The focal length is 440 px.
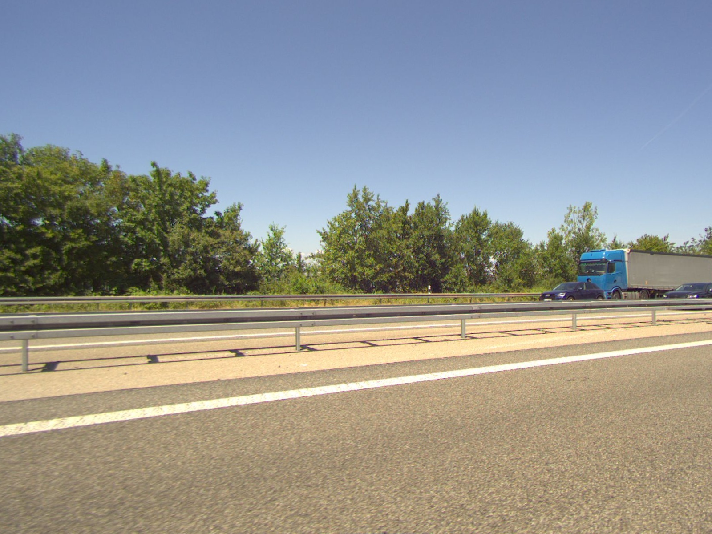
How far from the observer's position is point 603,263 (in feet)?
111

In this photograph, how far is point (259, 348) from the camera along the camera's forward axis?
7.82m

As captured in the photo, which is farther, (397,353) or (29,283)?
(29,283)

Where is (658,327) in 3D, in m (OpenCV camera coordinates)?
(8.25, 1.58, 11.40)

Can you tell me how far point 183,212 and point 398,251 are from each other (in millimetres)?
21747

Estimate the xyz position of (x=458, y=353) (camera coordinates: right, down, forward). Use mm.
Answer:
(1781, 1448, 7468)

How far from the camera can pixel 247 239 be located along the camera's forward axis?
32339 millimetres

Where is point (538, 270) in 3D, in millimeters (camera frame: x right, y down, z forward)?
(18753, 320, 43704)

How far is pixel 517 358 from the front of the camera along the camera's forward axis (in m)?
7.17

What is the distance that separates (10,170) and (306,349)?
2406cm

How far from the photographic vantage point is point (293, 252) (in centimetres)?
3556

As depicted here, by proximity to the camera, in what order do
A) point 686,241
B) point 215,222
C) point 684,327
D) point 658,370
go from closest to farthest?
point 658,370
point 684,327
point 215,222
point 686,241

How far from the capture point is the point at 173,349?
774 cm

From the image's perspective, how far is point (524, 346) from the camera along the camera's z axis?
8.20 meters

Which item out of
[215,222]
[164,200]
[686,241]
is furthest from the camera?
[686,241]

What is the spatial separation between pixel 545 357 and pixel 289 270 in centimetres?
2516

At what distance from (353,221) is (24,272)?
19973mm

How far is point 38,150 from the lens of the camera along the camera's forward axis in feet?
88.4

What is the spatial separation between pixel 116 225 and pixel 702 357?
94.6ft

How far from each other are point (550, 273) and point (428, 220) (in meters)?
14.9

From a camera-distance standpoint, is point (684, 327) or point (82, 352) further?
point (684, 327)

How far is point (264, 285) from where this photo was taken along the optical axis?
1164 inches

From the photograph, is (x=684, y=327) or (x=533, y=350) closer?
(x=533, y=350)
